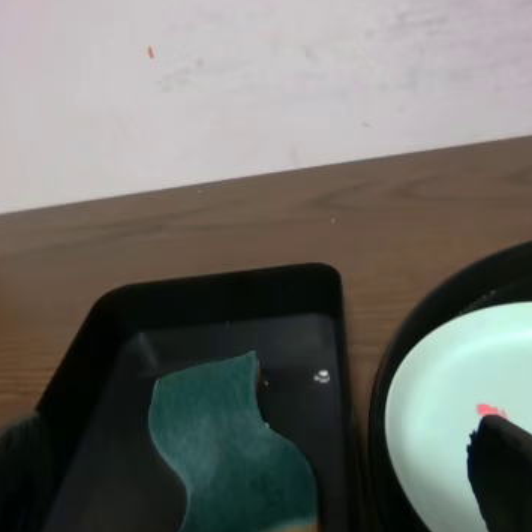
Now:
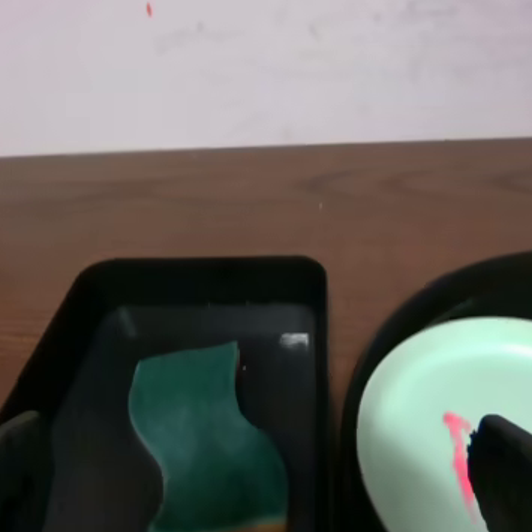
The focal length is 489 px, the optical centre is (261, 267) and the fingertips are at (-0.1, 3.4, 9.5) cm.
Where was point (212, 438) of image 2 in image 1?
[234, 447]
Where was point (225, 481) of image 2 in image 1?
[249, 488]
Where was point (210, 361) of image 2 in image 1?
[228, 372]
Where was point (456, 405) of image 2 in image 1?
[489, 396]
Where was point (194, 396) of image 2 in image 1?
[213, 407]
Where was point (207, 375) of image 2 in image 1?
[226, 385]
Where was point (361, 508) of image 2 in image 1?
[400, 510]
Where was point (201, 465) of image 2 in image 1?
[223, 474]
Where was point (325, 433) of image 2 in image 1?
[351, 433]
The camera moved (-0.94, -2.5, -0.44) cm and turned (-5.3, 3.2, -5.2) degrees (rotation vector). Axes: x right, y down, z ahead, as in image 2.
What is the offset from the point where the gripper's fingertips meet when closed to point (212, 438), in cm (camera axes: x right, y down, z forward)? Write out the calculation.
In image 1: (234, 447)
Lens distortion: small
With the camera's turn undone = (234, 447) rotated by (5.3, -3.2, 5.2) degrees = (194, 394)
Disparity in y = 394 - 438 = -44 px
Pixels from centre = 394 - 267 = 127 px
Depth = (focal length * move down - pixels from centre * move ahead) / disparity = (489 * (-2.5) - 127 * (-0.44)) / (-44) = (-1222.5 - (-55.88)) / (-44) = -1166.62 / (-44) = 26.5 cm
Right of the camera = (x - centre x) * depth / focal length = (212 - 261) * 26.5 / 489 = -2.7 cm
Down from the camera = (y - centre y) * depth / focal length = (438 - 267) * 26.5 / 489 = 9.3 cm
From the fingertips = (right, down, depth) - fingertips = (-2.7, 9.3, 26.5) - (-0.1, 3.4, 9.5) = (-2.6, 5.9, 17.0) cm
Is that point where the fingertips would close? no
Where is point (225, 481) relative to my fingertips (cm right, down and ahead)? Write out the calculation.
In image 1: (249, 488)
Lens distortion: small
With the camera's turn undone = (249, 488) rotated by (5.3, -3.2, 5.2) degrees = (205, 433)
Disparity in y = 433 - 481 = -48 px
Pixels from centre = 433 - 267 = 166 px
Depth = (focal length * move down - pixels from centre * move ahead) / disparity = (489 * (-2.5) - 166 * (-0.44)) / (-48) = (-1222.5 - (-73.04)) / (-48) = -1149.46 / (-48) = 23.9 cm
Right of the camera = (x - centre x) * depth / focal length = (225 - 261) * 23.9 / 489 = -1.8 cm
Down from the camera = (y - centre y) * depth / focal length = (481 - 267) * 23.9 / 489 = 10.5 cm
From the fingertips = (right, down, depth) - fingertips = (-1.8, 10.5, 23.9) - (-0.1, 3.4, 9.5) = (-1.7, 7.1, 14.4) cm
Is that point where the fingertips would close? no
